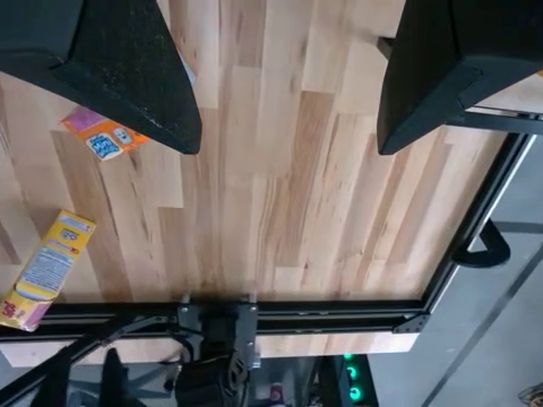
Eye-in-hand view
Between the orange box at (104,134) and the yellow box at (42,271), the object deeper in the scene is the yellow box.
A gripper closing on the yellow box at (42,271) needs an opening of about 4.5 centimetres.
